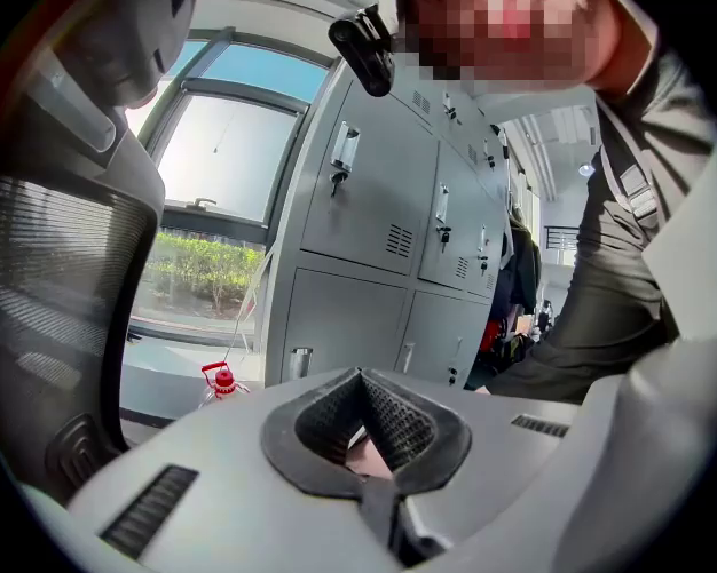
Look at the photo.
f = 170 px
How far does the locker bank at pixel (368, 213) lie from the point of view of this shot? 12.7 in.
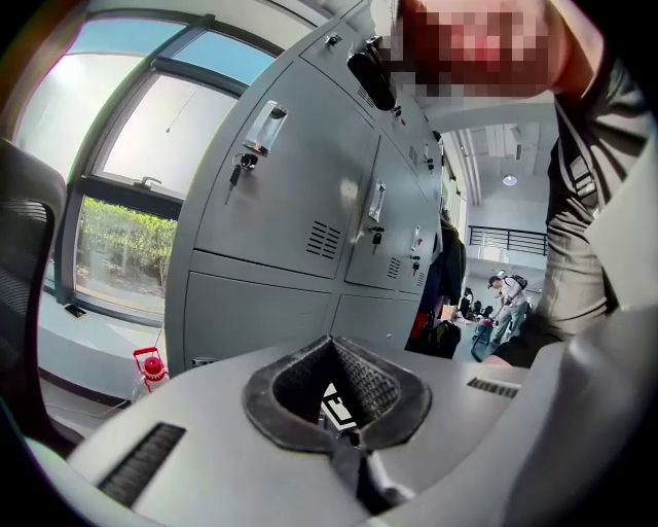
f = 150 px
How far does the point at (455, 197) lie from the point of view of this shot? 174.2 in.
